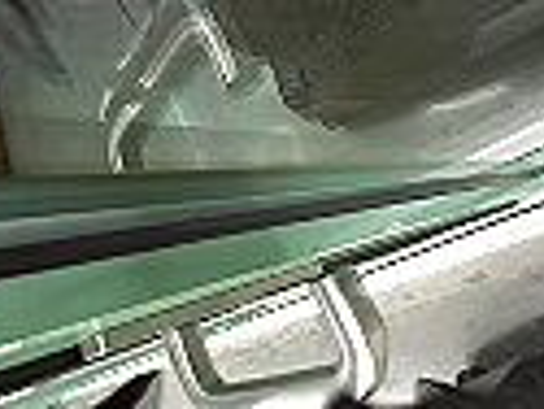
which is deeper the looped door handle located at (363,332) or the spot at (533,280)
the spot at (533,280)
Depth order question: does the spot at (415,367) come after the spot at (128,306) going away from the camera?
yep
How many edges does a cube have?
Twelve edges
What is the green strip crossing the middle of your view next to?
It is next to a shiny metal loop, which sits just below it.
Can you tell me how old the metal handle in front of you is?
No, I can't tell the handle's age from a photo.
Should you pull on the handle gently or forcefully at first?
Gently
